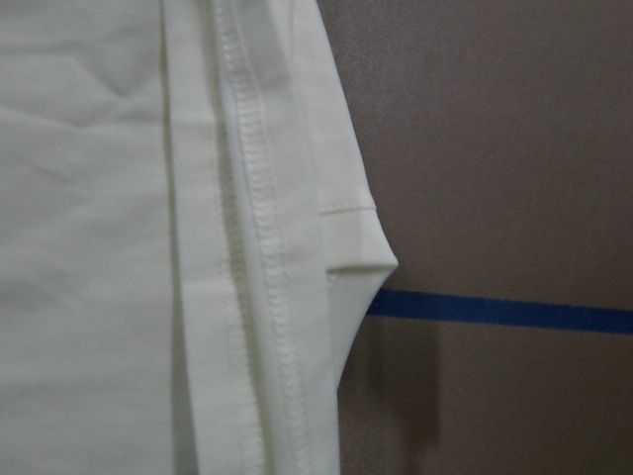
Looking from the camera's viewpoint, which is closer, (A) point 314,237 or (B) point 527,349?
(A) point 314,237

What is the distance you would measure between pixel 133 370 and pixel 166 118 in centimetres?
8.0

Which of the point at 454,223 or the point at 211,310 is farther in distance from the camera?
the point at 454,223

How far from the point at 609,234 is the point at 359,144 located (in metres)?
0.115

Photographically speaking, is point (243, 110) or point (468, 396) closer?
point (243, 110)

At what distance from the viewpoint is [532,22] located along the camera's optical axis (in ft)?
0.626

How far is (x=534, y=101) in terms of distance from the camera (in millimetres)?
188

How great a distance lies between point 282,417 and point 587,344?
0.127 m

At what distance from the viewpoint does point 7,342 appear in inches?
5.21

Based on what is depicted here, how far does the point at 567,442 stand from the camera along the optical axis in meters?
0.178

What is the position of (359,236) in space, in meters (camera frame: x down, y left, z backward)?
(0.000, -0.014, -0.159)

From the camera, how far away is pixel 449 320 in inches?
6.71

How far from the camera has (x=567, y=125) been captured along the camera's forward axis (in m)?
0.191

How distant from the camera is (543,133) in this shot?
0.188 metres

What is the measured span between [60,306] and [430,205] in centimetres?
12.9

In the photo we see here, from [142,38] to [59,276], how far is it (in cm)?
8.0

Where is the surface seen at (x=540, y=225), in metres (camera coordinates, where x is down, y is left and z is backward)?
(-0.004, -0.090, -0.184)

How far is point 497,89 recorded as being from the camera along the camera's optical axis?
0.605 feet

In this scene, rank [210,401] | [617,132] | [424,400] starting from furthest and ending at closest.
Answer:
[617,132]
[424,400]
[210,401]

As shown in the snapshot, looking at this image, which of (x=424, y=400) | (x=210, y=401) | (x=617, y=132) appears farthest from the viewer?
(x=617, y=132)

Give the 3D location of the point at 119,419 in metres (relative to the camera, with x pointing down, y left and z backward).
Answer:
(0.055, 0.060, -0.138)

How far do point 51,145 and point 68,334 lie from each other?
0.058 meters

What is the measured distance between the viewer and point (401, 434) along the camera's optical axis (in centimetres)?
16.3
